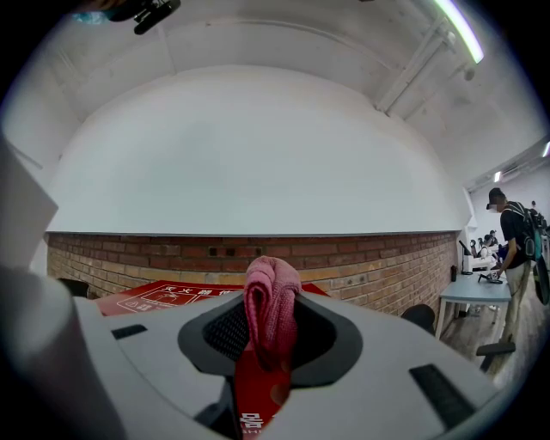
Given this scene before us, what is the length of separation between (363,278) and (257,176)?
733mm

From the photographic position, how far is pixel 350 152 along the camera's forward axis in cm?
62.0

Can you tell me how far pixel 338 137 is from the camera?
2.093 feet

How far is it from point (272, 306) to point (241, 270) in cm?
48.3

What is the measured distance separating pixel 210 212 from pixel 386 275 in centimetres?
99.9

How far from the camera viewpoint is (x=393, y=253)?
67.1cm

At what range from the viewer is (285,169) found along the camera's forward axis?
51.4 centimetres

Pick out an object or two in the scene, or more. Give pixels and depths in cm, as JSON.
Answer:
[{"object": "folded pink cloth", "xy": [271, 301], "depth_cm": 8.1}]

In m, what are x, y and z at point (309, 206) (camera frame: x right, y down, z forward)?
(0.138, -0.071, 0.491)

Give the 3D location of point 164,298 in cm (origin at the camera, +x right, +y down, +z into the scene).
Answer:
(-17.5, 11.8, 15.5)

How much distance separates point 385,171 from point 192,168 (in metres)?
1.061

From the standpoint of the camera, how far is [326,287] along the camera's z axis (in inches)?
22.00

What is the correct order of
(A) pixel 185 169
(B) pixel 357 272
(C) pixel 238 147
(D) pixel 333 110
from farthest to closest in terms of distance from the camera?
(D) pixel 333 110 → (B) pixel 357 272 → (C) pixel 238 147 → (A) pixel 185 169

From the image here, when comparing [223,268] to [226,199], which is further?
[223,268]

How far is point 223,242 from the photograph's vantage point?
537 mm

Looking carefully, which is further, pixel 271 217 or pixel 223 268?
pixel 223 268

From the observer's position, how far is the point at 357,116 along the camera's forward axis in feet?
2.546

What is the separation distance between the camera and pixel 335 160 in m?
0.580
